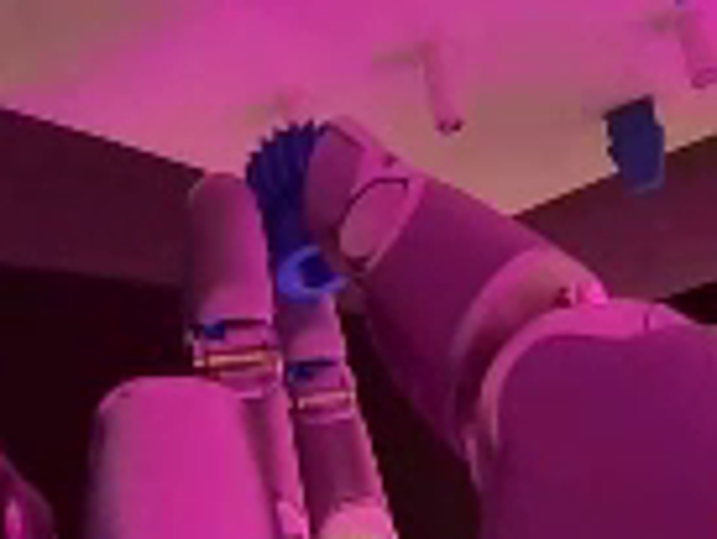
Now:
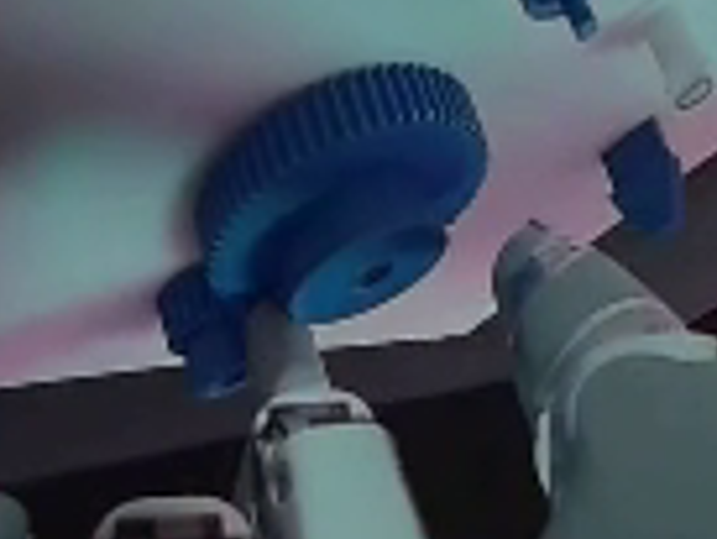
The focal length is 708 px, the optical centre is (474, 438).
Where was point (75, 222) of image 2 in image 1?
[256, 6]
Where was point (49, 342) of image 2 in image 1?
[162, 114]
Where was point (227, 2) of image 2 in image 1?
out of view
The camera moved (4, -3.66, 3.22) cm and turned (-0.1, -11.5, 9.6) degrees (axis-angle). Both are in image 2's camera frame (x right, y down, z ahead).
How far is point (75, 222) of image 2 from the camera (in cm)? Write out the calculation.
Match in image 1: (256, 6)
Lens distortion: too large to triangulate
Depth by eye ≈ 11.1 cm
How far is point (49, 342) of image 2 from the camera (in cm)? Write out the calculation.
Match in image 1: (162, 114)
Lens distortion: too large to triangulate
Depth by eye ≈ 14.0 cm
